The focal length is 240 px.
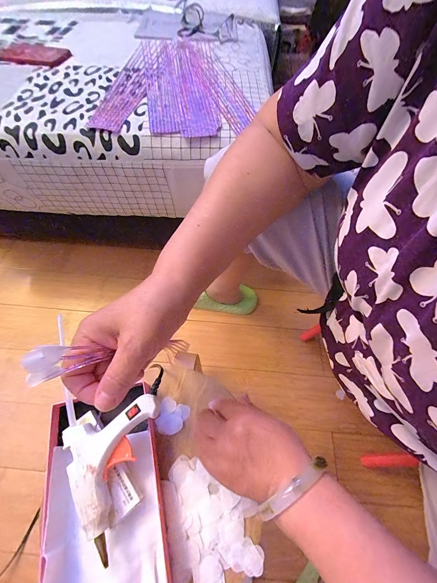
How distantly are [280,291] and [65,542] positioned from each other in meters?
0.659

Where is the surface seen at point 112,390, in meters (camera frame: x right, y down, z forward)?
(-0.080, 0.074, 0.177)

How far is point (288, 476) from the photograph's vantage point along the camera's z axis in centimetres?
21.3

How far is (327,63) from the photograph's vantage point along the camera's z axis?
0.609 feet

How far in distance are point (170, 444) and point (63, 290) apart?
655mm

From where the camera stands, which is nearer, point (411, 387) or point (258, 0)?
point (411, 387)

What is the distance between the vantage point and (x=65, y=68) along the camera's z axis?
542 millimetres

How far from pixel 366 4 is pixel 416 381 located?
0.832 feet

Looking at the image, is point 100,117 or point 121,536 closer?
point 121,536

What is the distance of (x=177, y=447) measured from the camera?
11.71 inches

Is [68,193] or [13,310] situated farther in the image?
[13,310]

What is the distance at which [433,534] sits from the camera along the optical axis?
9.22 inches

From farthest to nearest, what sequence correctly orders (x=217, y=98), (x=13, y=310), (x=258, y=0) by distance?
1. (x=258, y=0)
2. (x=13, y=310)
3. (x=217, y=98)

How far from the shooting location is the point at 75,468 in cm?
24.7

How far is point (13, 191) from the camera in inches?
21.03

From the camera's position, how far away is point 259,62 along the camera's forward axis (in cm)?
59.4

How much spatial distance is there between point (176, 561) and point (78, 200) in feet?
2.107

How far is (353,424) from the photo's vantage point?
57.3cm

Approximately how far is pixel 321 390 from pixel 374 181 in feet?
1.860

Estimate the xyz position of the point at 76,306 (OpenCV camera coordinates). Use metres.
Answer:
(-0.430, 0.045, 0.719)

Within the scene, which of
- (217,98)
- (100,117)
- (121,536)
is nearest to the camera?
(121,536)

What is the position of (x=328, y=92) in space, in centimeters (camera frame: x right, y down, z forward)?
(8.8, -15.9, 19.0)

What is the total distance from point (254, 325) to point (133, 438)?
471 mm
